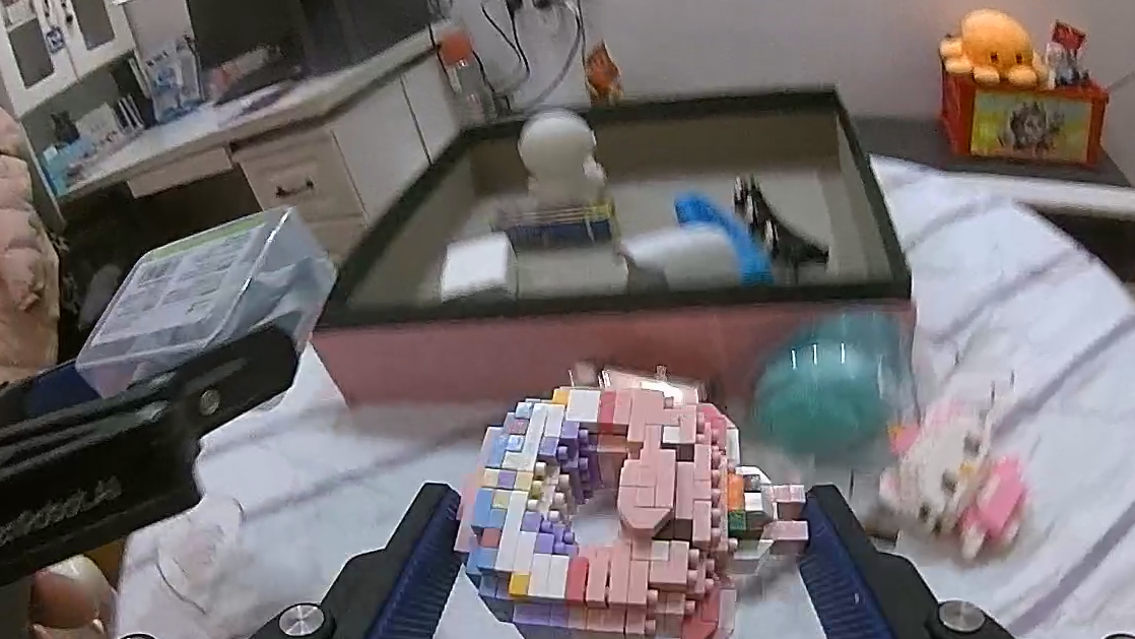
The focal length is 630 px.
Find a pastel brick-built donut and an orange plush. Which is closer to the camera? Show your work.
Pastel brick-built donut: pixel (702, 515), depth ≈ 10.1 cm
Orange plush: pixel (990, 48), depth ≈ 89.9 cm
Comparison: 10.1 < 89.9
Closer to the camera: pastel brick-built donut
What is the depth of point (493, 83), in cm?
143.9
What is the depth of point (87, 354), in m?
0.15
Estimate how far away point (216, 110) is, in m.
1.34
